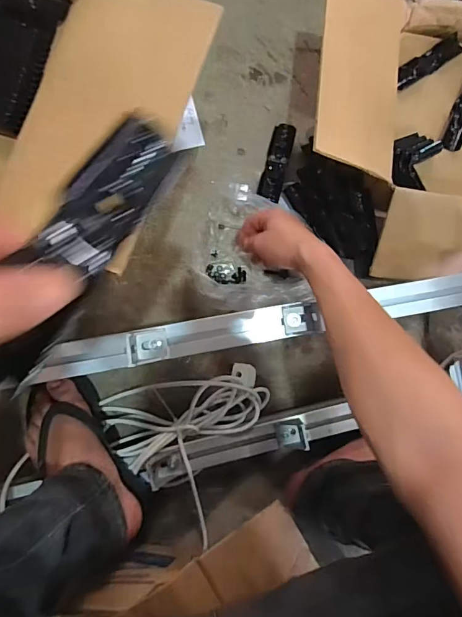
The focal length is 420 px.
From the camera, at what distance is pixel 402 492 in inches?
11.83

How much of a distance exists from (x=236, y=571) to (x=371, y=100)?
60.8 cm

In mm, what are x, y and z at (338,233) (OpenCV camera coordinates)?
(161, -113, 607)

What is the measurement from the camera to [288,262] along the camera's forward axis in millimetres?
475

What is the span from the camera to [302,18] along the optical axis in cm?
66.8

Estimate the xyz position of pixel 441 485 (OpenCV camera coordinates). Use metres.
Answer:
(0.138, 0.114, 0.271)

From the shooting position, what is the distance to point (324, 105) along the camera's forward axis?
0.46 meters

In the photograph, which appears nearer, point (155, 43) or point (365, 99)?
point (155, 43)

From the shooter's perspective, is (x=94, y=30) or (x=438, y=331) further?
(x=438, y=331)

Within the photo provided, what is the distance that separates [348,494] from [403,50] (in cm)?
62.0

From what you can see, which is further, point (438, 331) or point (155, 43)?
point (438, 331)

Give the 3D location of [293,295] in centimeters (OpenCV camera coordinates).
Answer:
(8.7, -1.9, 57.0)

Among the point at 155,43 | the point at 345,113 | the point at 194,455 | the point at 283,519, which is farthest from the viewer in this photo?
the point at 194,455

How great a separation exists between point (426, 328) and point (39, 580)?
0.59m

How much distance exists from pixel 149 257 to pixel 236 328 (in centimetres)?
21.6

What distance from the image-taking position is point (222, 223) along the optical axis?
0.65 meters

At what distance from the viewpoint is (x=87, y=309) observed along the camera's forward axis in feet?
2.09

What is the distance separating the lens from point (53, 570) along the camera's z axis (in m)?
0.40

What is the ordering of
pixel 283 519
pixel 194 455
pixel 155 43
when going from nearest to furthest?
pixel 155 43 → pixel 283 519 → pixel 194 455

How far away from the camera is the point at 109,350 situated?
0.50 m

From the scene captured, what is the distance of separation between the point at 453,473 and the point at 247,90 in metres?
0.62

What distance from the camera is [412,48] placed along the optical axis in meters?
0.58

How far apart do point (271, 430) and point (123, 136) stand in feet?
1.64
